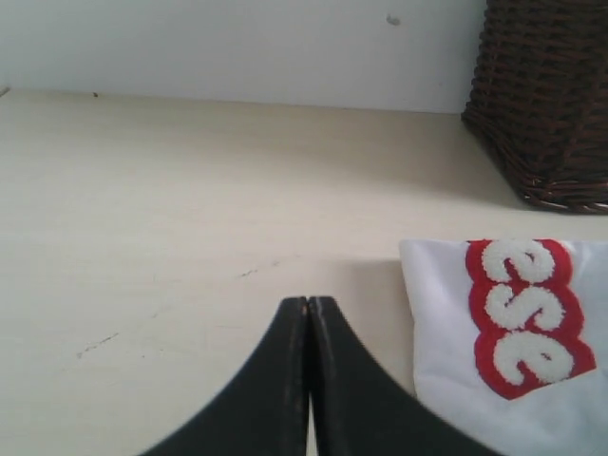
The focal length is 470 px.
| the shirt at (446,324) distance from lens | 329 millimeters. |
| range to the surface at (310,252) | 414 millimeters. |
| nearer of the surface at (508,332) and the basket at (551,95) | The surface at (508,332). |
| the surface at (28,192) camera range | 464 millimeters. |
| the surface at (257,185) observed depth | 501 millimeters. |
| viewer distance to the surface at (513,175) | 523 millimeters. |
